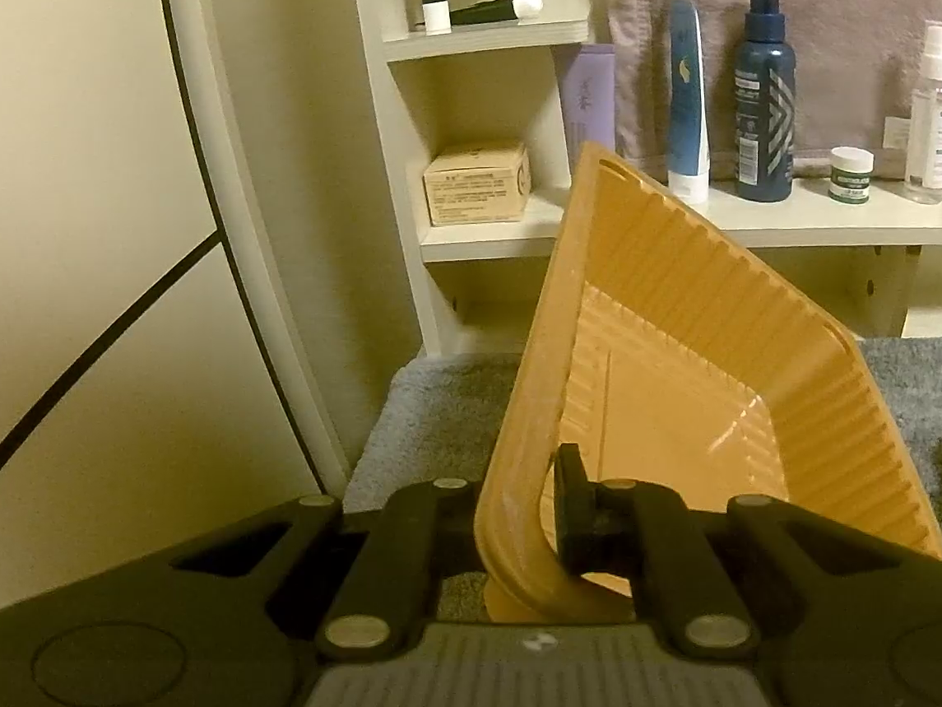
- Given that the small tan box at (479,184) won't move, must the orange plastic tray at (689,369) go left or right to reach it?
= left
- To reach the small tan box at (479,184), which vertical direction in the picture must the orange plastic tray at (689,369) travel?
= up
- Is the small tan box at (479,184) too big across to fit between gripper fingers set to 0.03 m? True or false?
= true
